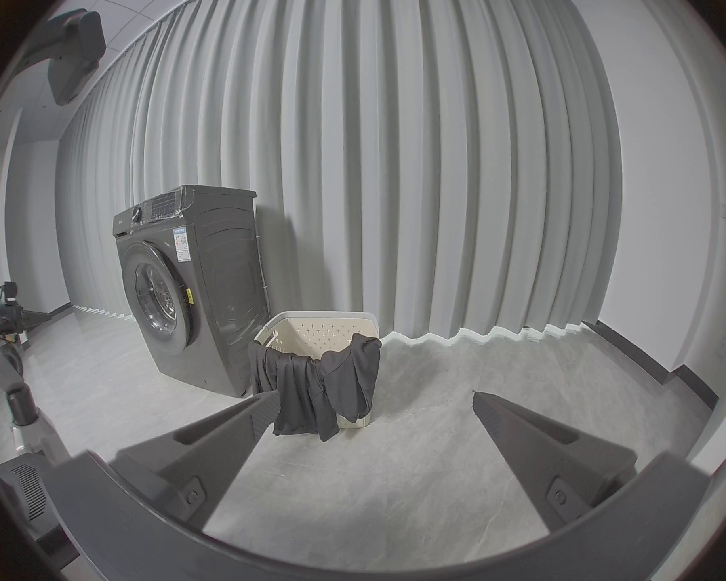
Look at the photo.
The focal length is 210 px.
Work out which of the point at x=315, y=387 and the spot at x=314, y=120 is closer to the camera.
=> the point at x=315, y=387
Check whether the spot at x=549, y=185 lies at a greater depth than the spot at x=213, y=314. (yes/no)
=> yes
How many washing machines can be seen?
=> Just one
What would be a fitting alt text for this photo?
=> A wide-angle gripper view of a dark front-loading washing machine beside a laundry basket with dark clothing draped over its rim.
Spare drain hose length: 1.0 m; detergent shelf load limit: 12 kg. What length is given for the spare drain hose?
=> 1.0 m
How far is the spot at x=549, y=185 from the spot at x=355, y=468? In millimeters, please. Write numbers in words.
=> one thousand five hundred fifty-four millimetres
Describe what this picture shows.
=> A gripper's two open jaws face a room with a dark washing machine, a pale basket with dark fabric hanging over its edge, and long light grey curtains behind them.
